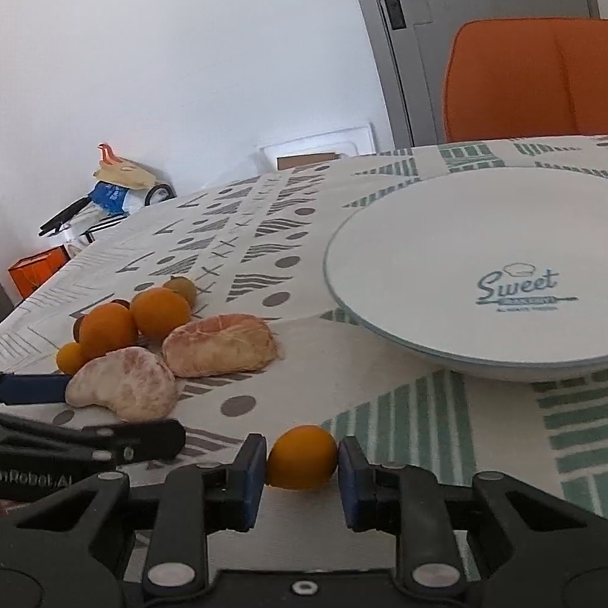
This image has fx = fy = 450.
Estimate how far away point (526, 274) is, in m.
0.234
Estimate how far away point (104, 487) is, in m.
0.082
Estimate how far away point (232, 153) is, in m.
1.768
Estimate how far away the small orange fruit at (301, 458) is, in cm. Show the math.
True span ≈ 2.0 cm
Endpoints: (301, 425), (301, 489)
Span in the image = 489 - 425 = 64 px
Distance = focal length × true span / span in the image = 450 × 2.0 / 64 = 14.1 cm
